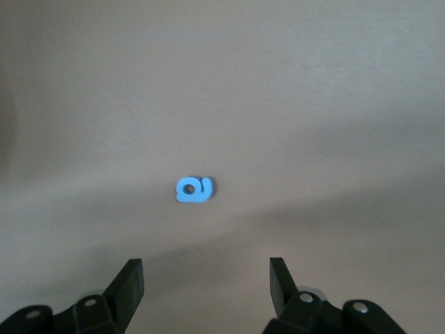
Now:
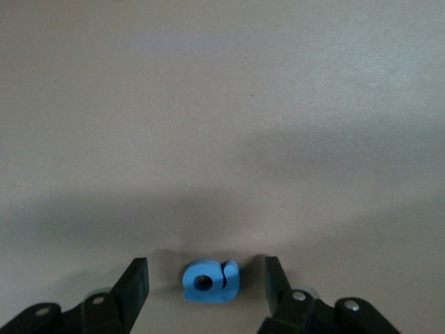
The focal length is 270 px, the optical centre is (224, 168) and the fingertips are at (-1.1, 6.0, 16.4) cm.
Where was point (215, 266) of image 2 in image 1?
[197, 179]
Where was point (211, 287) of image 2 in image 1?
[194, 191]
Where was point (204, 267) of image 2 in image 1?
[190, 178]
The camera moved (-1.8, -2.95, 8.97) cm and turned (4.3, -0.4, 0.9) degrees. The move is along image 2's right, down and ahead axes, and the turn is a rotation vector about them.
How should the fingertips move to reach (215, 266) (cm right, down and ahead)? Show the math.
Match in image 1: (197, 179)
Lens distortion: small
Corrected for the turn = (197, 179) rotated by (-4.3, 0.4, -0.9) degrees = (199, 200)
Disparity in y = 200 - 266 = -66 px
Pixels from centre = 200 - 168 = 32 px
Depth = (focal length * move down - pixels from centre * move ahead) / disparity = (270 * (-2.95) - 32 * 8.97) / (-66) = (-796.5 - 287.04) / (-66) = -1083.54 / (-66) = 16.4 cm
Right of the camera = (x - centre x) * depth / focal length = (215 - 224) * 16.4 / 270 = -0.5 cm
Down from the camera = (y - centre y) * depth / focal length = (266 - 168) * 16.4 / 270 = 6.0 cm
Offset = (right, down, depth) - fingertips = (-0.5, 6.0, 16.4) - (-1.1, 6.0, 16.4) = (0.6, 0.0, 0.0) cm
Would the fingertips close on that exact spot? yes
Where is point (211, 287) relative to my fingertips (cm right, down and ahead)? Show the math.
Match in image 1: (194, 191)
Lens distortion: small
Corrected for the turn = (194, 191) rotated by (-4.3, 0.4, -0.9) degrees = (196, 212)
Disparity in y = 212 - 287 = -75 px
Pixels from centre = 212 - 168 = 44 px
Depth = (focal length * move down - pixels from centre * move ahead) / disparity = (270 * (-2.95) - 44 * 8.97) / (-75) = (-796.5 - 394.68) / (-75) = -1191.18 / (-75) = 15.9 cm
Right of the camera = (x - centre x) * depth / focal length = (211 - 224) * 15.9 / 270 = -0.8 cm
Down from the camera = (y - centre y) * depth / focal length = (287 - 168) * 15.9 / 270 = 7.0 cm
Offset = (right, down, depth) - fingertips = (-0.8, 7.0, 15.9) - (-1.1, 6.0, 16.4) = (0.3, 1.0, -0.5) cm
Would the fingertips close on that exact spot? maybe
